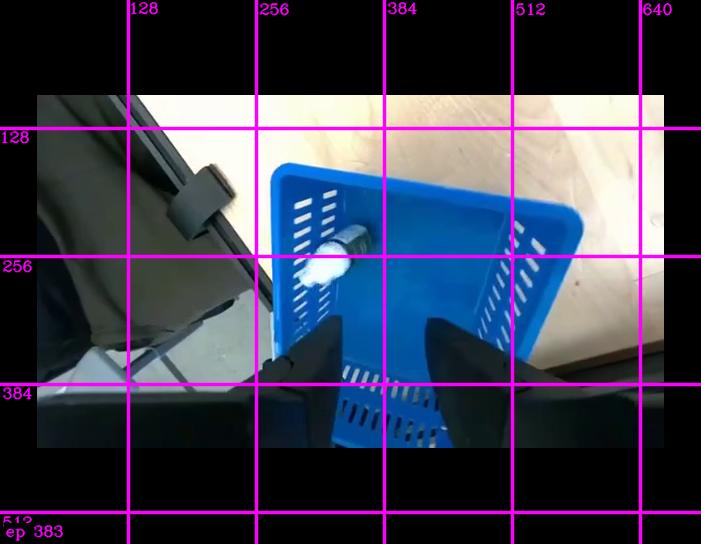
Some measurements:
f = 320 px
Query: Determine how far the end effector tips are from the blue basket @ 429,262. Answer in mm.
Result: The straight-line distance between the gripper tips and the blue basket @ 429,262 is 87 millimetres.
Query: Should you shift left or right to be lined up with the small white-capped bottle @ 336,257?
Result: To bring the tool in line with the small white-capped bottle @ 336,257, nudge it left.
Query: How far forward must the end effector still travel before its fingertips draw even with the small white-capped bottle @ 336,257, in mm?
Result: The along-axis distance from the fingertips to the small white-capped bottle @ 336,257 works out to 56 millimetres.
